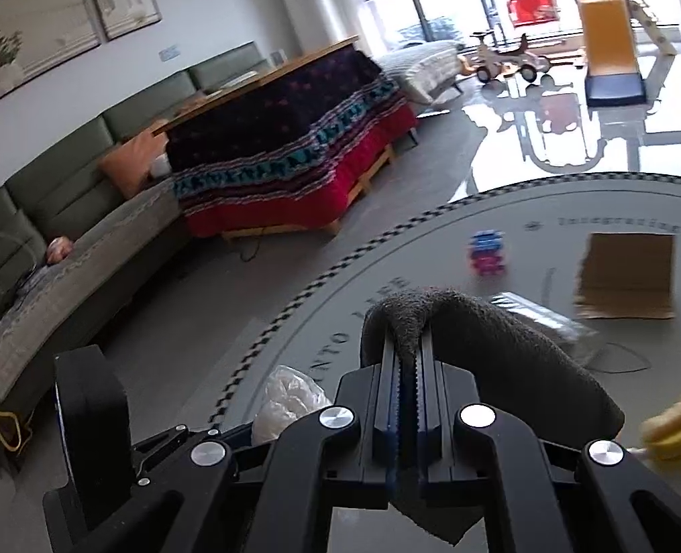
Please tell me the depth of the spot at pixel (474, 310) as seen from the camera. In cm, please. 12.6 centimetres
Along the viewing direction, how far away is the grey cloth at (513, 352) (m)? 0.130 metres
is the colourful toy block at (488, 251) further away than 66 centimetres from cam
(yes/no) No
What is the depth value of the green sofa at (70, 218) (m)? 1.873 metres
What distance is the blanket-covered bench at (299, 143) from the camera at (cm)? 138.5 centimetres
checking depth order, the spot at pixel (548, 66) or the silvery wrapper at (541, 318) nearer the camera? The silvery wrapper at (541, 318)
